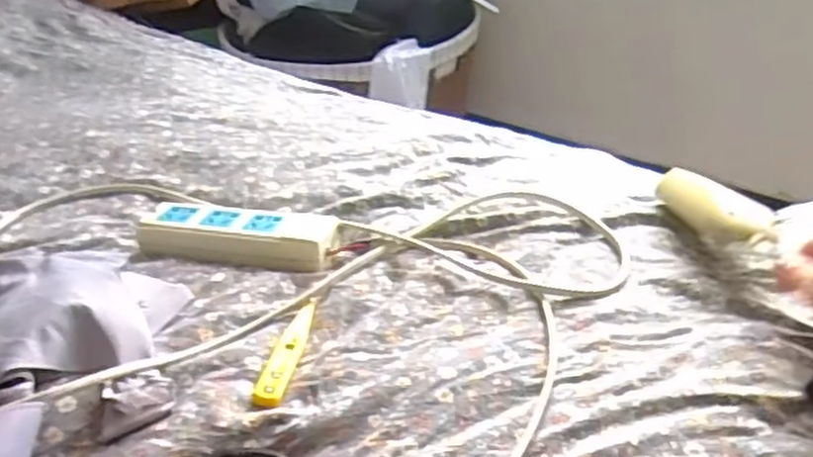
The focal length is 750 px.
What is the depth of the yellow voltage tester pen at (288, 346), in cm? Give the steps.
Edges: (311, 299), (261, 407)
True span across the view: about 9.1 cm
Span in the image = sqrt((311 - 261)^2 + (407 - 299)^2) = 119 px
Distance from the camera = focal length * true span / span in the image = 750 * 9.1 / 119 = 57.4 cm
